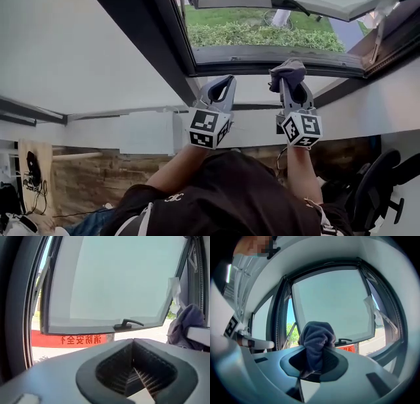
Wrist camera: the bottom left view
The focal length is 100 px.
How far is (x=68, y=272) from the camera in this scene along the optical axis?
37.8 cm

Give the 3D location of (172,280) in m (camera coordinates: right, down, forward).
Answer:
(0.484, -0.274, 0.580)

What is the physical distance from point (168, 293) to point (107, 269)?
52.9 centimetres

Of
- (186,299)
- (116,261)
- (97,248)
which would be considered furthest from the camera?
(186,299)

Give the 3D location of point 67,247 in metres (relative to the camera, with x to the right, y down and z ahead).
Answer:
(-0.159, -0.257, 0.324)

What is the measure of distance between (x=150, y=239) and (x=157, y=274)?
231 millimetres

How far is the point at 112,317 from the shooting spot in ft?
1.862

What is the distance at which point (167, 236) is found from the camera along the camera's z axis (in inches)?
15.89

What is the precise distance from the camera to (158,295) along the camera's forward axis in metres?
0.619

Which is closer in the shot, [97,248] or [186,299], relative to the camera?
[97,248]

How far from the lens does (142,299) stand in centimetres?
58.2

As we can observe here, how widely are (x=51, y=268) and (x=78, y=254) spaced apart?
118mm

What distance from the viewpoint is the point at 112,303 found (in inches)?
20.53

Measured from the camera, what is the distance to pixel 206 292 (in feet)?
1.423

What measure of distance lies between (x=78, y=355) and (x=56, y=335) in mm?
420

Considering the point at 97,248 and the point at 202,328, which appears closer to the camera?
the point at 202,328

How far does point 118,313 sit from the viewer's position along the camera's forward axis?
567 mm

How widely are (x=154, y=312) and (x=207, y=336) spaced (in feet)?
1.980

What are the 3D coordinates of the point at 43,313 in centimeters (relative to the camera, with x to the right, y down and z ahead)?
(-24.9, -1.7, 40.9)

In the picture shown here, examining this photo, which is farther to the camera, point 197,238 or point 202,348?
point 197,238

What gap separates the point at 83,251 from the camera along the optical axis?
353 mm

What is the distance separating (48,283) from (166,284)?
0.702 meters

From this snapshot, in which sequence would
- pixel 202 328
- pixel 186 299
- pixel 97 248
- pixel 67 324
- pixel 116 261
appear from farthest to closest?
pixel 186 299 > pixel 67 324 > pixel 116 261 > pixel 97 248 > pixel 202 328
